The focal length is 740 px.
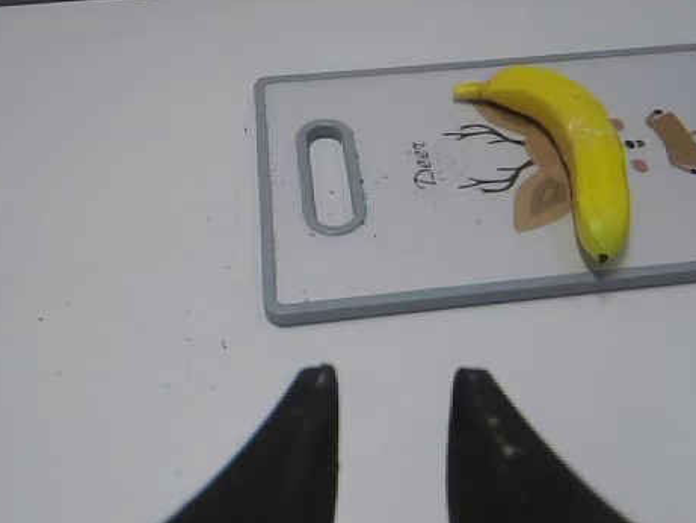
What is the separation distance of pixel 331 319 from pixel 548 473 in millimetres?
340

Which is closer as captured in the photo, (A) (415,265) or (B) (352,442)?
(B) (352,442)

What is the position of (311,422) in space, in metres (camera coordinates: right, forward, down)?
(-0.005, 0.099, 0.021)

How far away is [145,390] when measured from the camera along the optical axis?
39.9 centimetres

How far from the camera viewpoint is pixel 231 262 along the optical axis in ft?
1.487

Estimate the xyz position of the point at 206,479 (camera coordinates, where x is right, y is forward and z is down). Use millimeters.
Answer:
(-68, 368, 104)

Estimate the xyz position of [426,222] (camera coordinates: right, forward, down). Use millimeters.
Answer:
(49, 465, -24)

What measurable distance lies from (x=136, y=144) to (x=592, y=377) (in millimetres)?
337

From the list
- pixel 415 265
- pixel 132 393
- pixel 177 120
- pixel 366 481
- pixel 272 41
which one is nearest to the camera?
pixel 366 481

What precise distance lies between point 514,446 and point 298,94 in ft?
1.588

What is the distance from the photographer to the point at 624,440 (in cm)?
37.6

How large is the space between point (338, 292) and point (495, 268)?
0.311 ft

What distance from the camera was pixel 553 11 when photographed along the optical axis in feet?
2.063

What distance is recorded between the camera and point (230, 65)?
58.1 centimetres

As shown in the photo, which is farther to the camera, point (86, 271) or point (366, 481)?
point (86, 271)

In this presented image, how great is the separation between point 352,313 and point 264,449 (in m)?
0.332

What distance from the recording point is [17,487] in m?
0.368

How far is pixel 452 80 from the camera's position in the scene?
557 mm

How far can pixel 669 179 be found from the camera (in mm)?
488

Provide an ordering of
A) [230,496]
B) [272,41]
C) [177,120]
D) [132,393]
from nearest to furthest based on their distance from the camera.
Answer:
[230,496] < [132,393] < [177,120] < [272,41]

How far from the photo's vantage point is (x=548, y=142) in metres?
0.511

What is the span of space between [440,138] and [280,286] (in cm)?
16.5

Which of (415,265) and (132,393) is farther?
(415,265)
